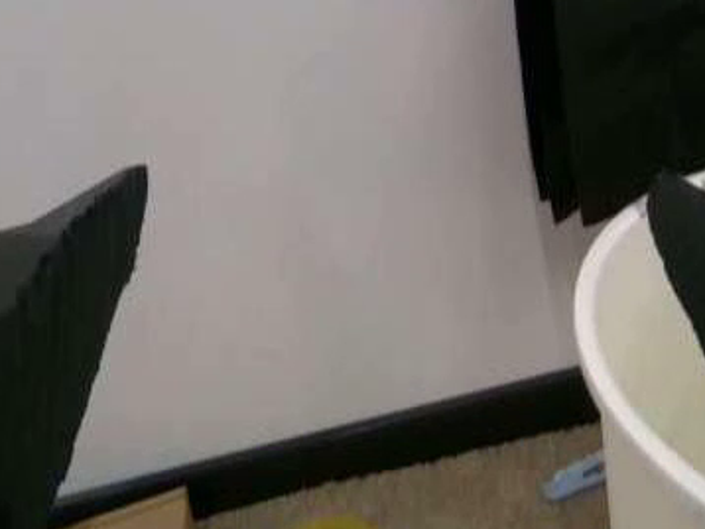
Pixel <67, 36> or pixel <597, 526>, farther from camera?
Comparing how far pixel <67, 36> and pixel <597, 526> are from the camera, the farther is pixel <597, 526>.
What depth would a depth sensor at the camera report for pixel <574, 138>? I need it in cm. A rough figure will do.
Looking through the camera, pixel <574, 138> is about 49 cm away.
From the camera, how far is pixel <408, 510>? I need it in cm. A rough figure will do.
The depth of pixel <408, 510> is 65 cm.
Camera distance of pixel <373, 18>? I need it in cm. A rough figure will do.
The distance from the camera to pixel <373, 18> comes out to 52 cm.
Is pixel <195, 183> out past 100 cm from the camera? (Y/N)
N
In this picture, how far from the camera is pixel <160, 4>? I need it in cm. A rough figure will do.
The distance from the camera to pixel <160, 4> comes out to 50 cm.
